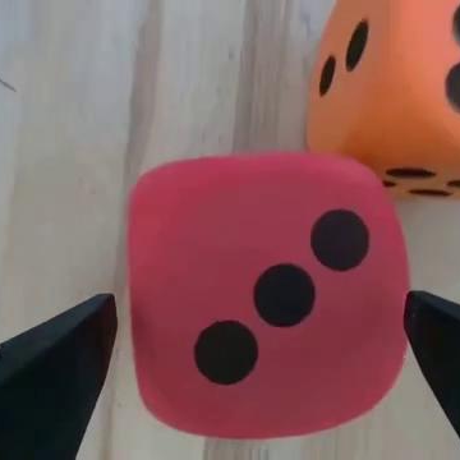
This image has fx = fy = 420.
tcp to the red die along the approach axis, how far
0.5 centimetres along the approach axis.
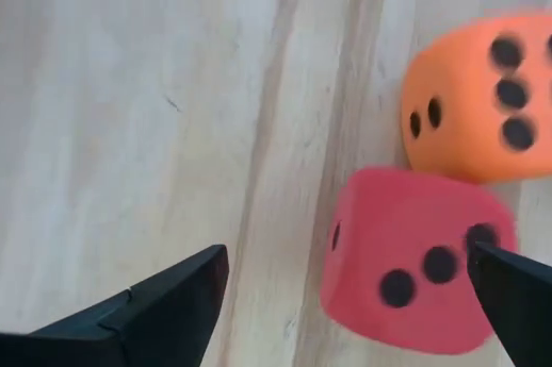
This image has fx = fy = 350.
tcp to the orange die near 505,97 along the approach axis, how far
7.2 centimetres along the approach axis.
